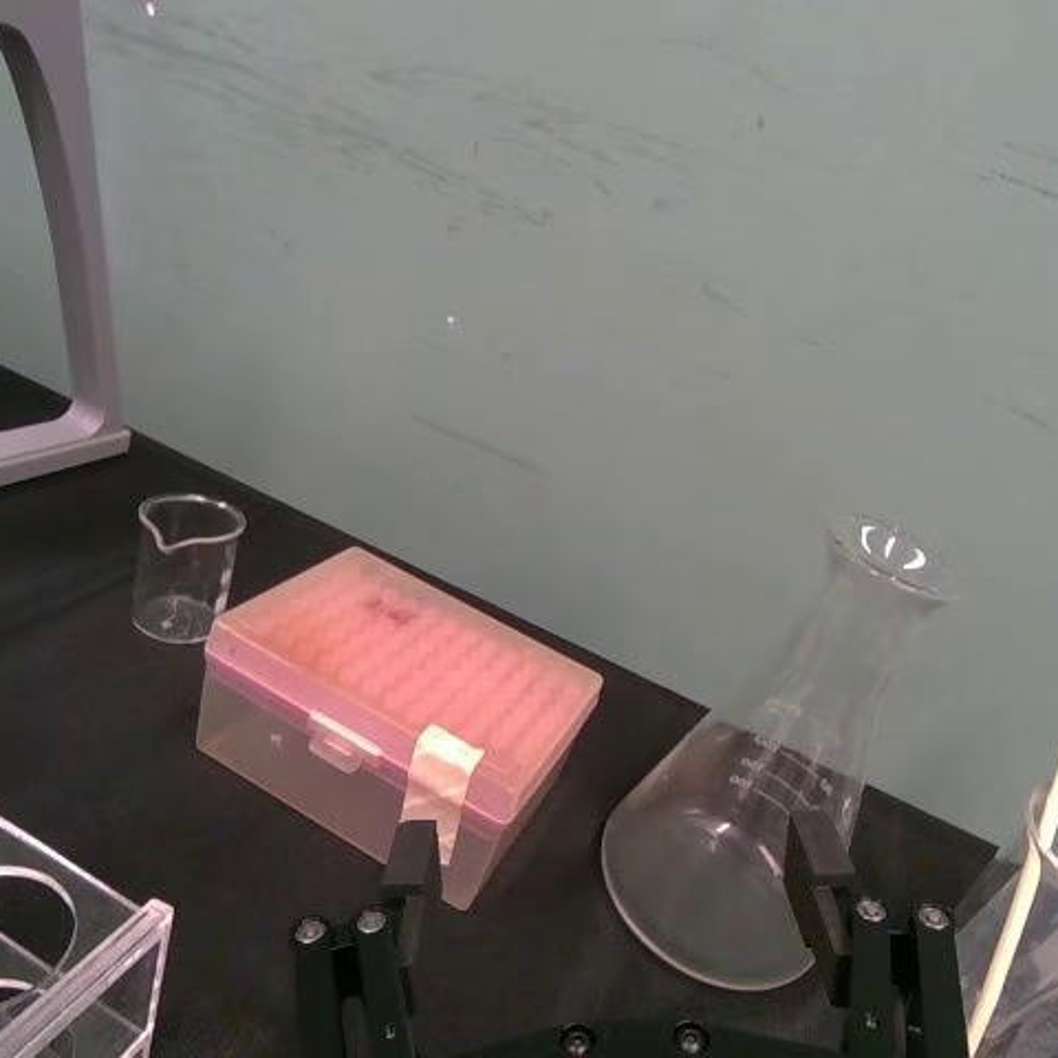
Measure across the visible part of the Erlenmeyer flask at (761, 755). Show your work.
Real size ≈ 15.7 cm
Edges: (679, 969), (853, 519)
Apparent size = √((853 − 679)² + (969 − 519)²) = 482 px
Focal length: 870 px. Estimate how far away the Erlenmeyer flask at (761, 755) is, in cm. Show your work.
Depth = focal length × real size ÷ apparent size = 870 × 15.7 ÷ 482 = 28.3 cm
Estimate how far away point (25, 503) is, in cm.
39.5
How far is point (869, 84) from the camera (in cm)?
54.4
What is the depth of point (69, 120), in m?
0.351
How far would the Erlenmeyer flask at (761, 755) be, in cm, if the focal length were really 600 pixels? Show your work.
Depth = focal length × real size ÷ apparent size = 600 × 15.7 ÷ 482 = 19.5 cm
